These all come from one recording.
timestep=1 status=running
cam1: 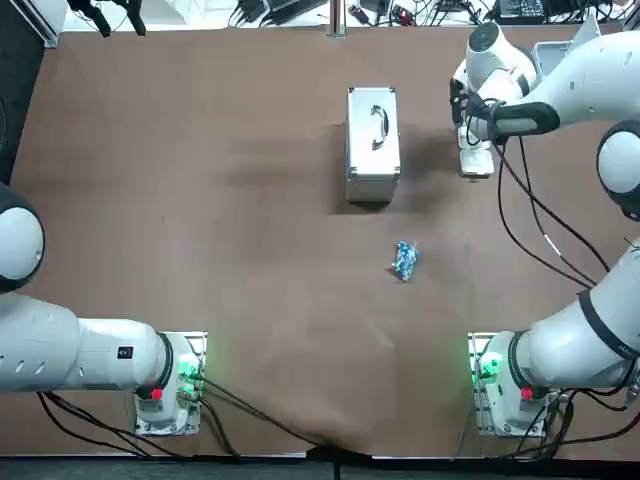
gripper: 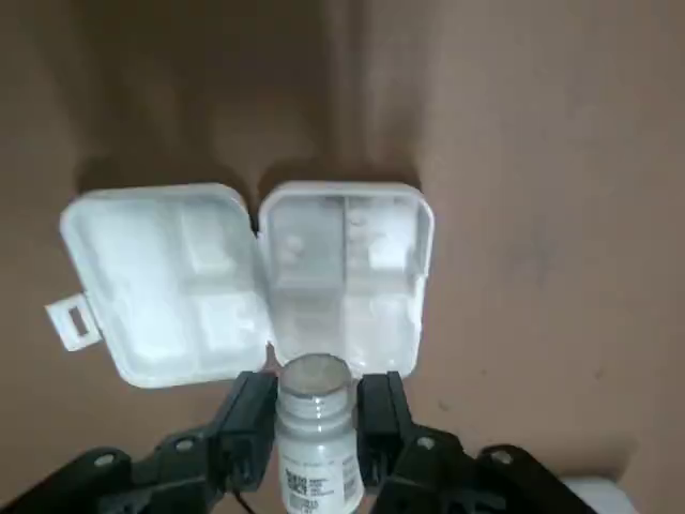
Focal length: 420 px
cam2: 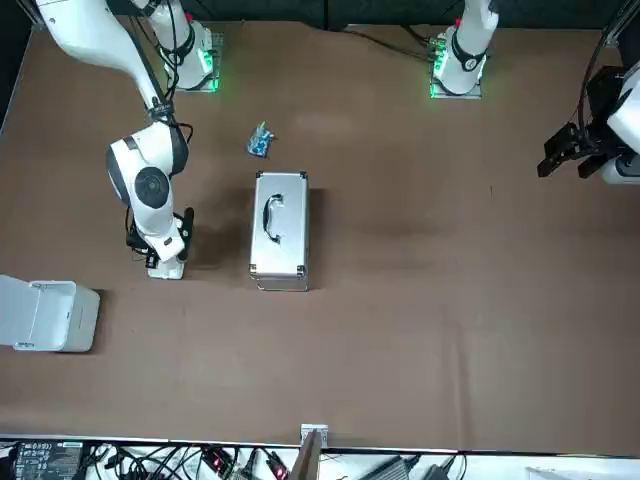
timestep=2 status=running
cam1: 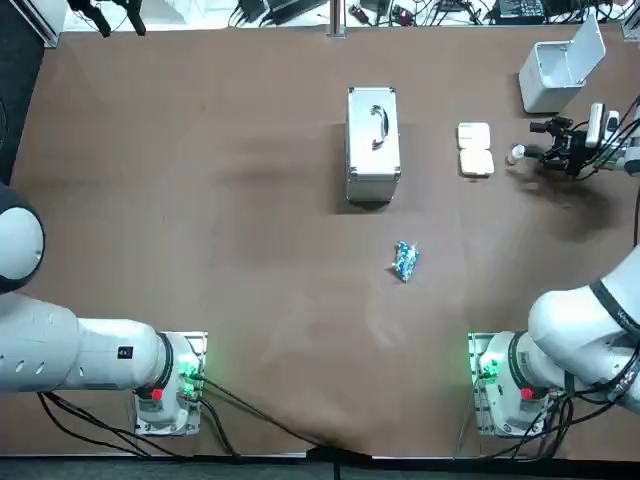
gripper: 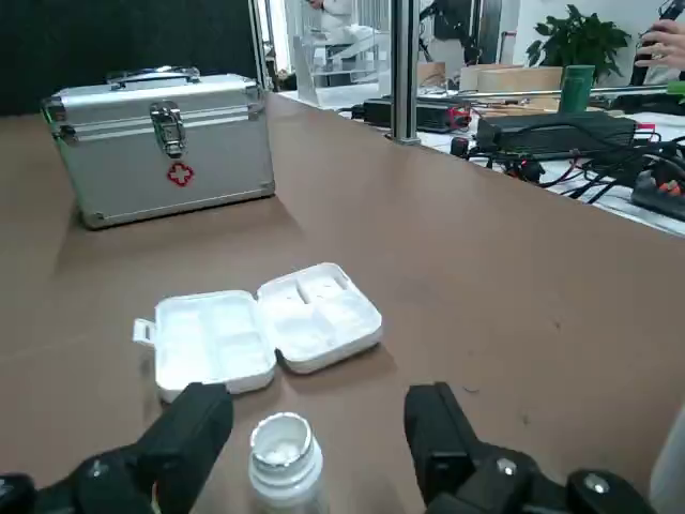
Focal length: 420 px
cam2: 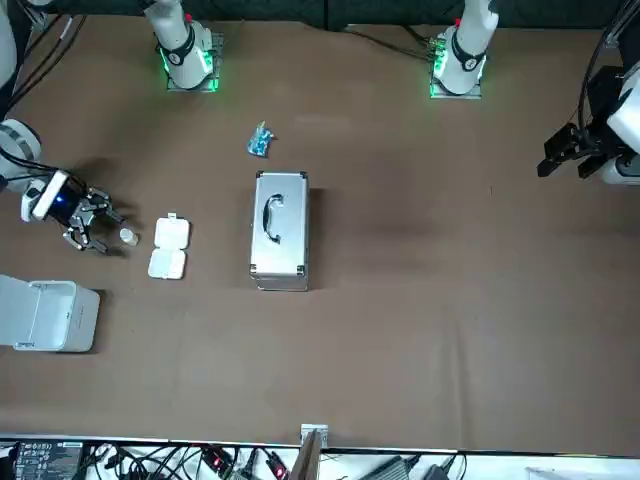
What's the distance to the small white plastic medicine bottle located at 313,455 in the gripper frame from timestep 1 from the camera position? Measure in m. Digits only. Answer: 0.121
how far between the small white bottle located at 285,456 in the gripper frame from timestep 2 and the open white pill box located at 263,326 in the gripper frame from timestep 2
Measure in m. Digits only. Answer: 0.141
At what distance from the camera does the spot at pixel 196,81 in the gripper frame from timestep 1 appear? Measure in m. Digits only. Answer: 0.162
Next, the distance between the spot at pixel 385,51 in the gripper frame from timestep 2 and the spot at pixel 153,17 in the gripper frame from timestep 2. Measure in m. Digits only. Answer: 0.899
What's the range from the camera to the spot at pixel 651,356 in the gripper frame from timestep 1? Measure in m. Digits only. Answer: 0.262
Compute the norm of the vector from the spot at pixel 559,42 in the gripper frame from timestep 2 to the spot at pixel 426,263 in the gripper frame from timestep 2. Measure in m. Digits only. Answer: 3.779
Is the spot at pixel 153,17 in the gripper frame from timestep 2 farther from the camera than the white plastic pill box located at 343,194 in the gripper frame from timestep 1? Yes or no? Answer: yes
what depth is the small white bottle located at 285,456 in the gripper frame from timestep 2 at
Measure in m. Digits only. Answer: 0.179
